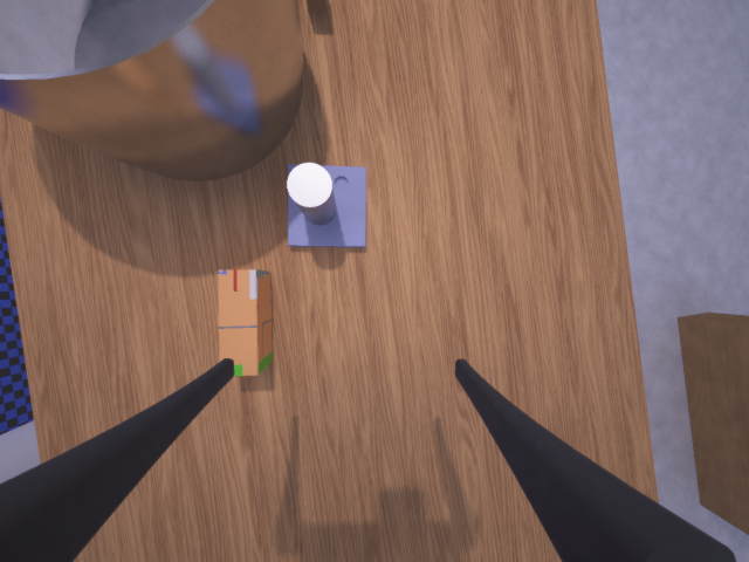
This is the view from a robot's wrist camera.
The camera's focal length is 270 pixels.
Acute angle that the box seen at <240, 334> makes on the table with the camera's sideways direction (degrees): 89
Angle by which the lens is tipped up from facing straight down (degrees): 5
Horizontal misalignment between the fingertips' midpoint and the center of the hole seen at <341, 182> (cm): 13.2
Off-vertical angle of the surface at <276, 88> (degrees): 3
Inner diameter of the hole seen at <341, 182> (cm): 1.3
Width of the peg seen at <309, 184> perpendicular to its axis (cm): 3.0
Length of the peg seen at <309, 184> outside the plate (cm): 6.1
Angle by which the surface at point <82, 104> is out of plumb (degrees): 0
